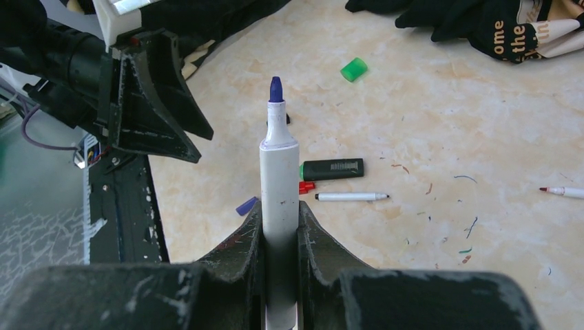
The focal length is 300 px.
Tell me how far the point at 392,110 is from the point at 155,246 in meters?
0.375

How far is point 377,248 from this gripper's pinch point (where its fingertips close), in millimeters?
201

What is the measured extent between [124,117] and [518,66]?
1.450 feet

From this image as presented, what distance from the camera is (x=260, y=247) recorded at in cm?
8.8

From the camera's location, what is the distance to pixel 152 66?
307 millimetres

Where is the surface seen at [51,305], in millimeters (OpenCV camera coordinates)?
(-26, 15, 31)

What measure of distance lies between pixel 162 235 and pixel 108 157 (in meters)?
0.224

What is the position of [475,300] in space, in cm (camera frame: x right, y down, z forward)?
(2.0, 1.5, 3.3)

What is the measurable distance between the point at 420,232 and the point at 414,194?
0.043 meters

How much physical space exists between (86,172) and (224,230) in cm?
34.1

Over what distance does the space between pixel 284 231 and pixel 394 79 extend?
36.8 cm

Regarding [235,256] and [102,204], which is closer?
[235,256]

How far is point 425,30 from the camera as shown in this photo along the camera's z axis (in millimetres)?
430

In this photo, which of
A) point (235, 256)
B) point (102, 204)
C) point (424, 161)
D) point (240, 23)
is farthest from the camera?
point (240, 23)

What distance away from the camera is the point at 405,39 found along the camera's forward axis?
435 mm

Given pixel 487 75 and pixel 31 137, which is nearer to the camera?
pixel 487 75

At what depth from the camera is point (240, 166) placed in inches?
17.04

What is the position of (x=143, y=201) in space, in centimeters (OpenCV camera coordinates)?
(-23.3, 5.4, 46.4)

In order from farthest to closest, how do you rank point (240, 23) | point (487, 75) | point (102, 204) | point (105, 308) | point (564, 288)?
1. point (240, 23)
2. point (102, 204)
3. point (487, 75)
4. point (564, 288)
5. point (105, 308)

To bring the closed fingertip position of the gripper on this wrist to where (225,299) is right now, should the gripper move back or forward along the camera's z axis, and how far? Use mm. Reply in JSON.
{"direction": "back", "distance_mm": 101}

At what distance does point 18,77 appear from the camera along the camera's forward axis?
40.6 centimetres

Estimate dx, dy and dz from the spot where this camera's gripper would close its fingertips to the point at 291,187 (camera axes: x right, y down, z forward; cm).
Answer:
(0.4, -1.4, -5.2)

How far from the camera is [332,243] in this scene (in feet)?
0.305

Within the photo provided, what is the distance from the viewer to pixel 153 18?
0.509 metres

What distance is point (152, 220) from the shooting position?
0.441 meters

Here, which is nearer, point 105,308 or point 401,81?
point 105,308

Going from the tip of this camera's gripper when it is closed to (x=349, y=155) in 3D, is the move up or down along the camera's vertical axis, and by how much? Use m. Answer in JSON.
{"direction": "up", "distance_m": 0.036}
